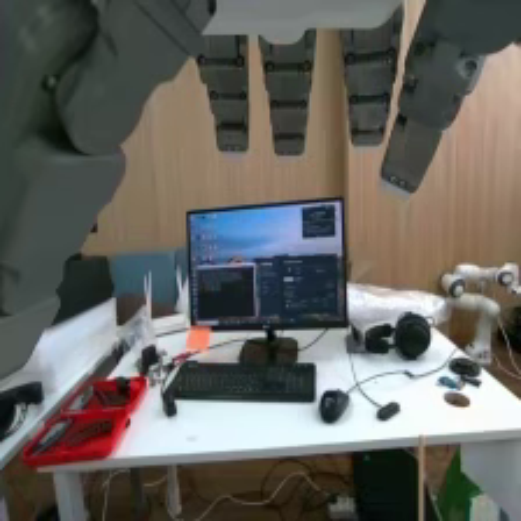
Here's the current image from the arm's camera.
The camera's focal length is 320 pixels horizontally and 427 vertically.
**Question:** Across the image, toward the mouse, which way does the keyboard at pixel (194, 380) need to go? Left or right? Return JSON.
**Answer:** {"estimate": "right"}

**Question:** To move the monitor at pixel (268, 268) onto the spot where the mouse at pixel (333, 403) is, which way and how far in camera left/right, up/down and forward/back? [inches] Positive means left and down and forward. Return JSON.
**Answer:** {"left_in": -6.2, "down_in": 9.7, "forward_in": -11.4}

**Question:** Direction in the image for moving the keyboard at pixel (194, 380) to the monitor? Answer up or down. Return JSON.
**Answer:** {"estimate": "up"}

